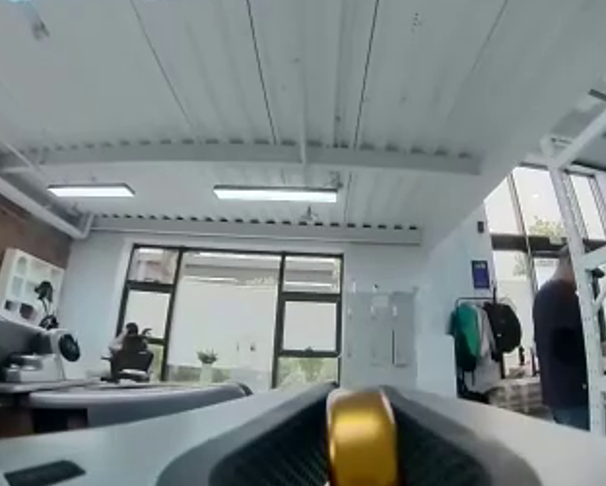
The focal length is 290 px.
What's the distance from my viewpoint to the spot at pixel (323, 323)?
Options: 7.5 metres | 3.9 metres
3.9 metres
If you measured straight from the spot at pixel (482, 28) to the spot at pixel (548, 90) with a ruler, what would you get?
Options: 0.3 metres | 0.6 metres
0.6 metres
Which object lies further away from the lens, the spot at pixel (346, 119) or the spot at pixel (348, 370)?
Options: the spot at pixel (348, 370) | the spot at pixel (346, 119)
the spot at pixel (348, 370)
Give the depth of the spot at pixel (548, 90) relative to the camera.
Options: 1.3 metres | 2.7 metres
1.3 metres
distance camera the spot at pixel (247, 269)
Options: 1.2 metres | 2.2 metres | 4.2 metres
4.2 metres
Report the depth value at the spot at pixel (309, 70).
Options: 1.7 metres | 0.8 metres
1.7 metres
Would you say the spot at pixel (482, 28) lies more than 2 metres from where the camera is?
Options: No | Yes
No
